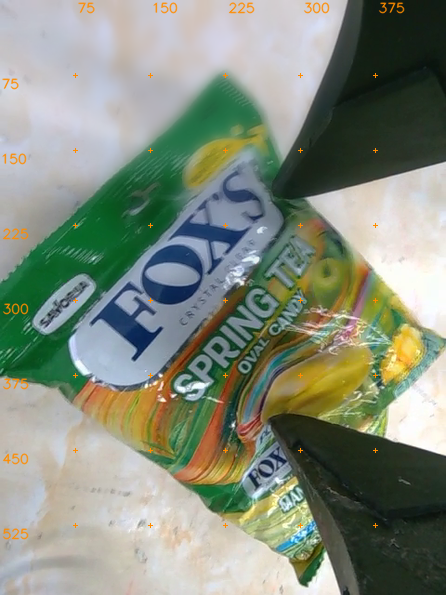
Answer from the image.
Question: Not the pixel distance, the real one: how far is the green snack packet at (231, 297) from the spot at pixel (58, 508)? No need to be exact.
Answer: Roughly 11 cm in a straight line.

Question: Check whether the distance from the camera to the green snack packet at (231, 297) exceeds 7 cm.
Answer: Yes.

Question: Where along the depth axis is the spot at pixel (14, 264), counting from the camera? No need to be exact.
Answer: Its depth is about 13 cm.

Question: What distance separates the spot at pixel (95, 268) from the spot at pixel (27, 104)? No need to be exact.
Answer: Looks like 7 cm.

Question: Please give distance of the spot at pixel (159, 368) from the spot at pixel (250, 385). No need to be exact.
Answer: Approximately 3 cm.

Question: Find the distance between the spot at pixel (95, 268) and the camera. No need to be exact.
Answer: Close to 12 cm.

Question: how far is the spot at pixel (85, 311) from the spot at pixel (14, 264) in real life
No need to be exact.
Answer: Around 4 cm, point to point.

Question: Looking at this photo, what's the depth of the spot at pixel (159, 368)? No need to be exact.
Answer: Close to 12 cm.

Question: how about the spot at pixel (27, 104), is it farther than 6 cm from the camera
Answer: Yes.

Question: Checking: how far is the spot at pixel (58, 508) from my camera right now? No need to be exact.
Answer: Roughly 14 cm from the viewpoint.

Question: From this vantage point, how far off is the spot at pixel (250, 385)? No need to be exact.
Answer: Depth: 13 cm.

